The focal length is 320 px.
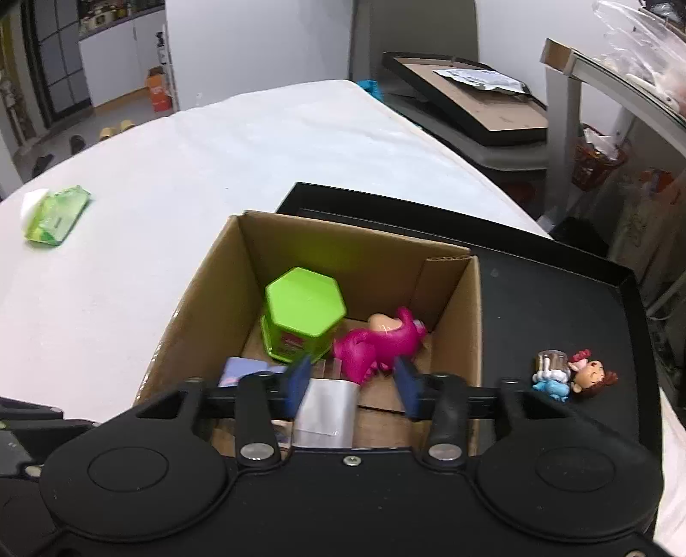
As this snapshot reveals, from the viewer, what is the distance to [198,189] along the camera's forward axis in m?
0.346

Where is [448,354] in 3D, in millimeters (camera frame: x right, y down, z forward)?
(56, 42, 178)

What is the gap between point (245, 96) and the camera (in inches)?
21.28

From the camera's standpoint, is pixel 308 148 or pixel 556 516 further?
pixel 308 148

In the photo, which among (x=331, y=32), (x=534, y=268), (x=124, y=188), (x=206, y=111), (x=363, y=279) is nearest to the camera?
(x=363, y=279)

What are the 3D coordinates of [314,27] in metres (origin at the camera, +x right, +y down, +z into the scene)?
(-0.176, -1.196, 1.136)

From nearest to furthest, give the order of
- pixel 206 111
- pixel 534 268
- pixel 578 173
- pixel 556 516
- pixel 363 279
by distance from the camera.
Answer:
pixel 556 516
pixel 363 279
pixel 534 268
pixel 578 173
pixel 206 111

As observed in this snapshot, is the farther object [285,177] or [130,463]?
[285,177]

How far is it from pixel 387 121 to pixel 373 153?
11.0 centimetres

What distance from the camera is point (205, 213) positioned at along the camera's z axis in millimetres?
319

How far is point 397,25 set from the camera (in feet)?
1.952

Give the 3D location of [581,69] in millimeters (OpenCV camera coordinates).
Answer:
(257, -240, 227)

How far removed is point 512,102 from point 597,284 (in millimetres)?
603

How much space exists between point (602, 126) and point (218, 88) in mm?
1463

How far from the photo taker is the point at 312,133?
438 millimetres

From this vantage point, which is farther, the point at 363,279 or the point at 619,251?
the point at 619,251

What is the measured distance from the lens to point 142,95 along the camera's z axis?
170.4 centimetres

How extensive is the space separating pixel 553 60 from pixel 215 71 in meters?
1.386

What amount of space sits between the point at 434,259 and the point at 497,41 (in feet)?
3.005

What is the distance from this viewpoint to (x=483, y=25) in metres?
0.659

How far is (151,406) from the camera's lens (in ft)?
0.222

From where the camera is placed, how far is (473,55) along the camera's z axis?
28.53 inches

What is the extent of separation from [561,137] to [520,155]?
0.155m
